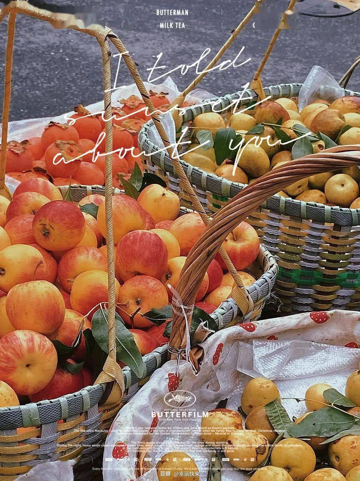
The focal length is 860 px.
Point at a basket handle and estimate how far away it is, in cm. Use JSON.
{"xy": [197, 205], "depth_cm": 112.5}
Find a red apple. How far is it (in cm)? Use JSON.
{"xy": [36, 307], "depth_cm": 106.0}
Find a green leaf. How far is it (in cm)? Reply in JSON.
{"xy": [121, 341], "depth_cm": 106.6}
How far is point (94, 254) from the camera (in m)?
1.208
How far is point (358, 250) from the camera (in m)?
1.419
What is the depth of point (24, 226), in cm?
122.3
